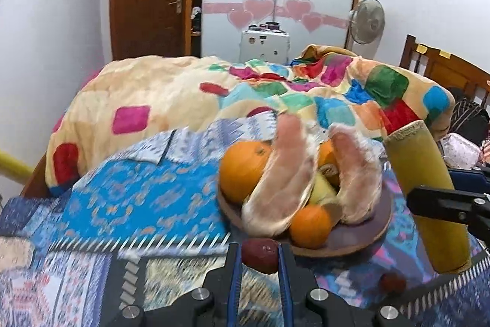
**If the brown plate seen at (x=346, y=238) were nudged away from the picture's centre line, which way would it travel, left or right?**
Right.

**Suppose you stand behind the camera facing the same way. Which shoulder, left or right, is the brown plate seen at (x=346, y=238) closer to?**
Right.

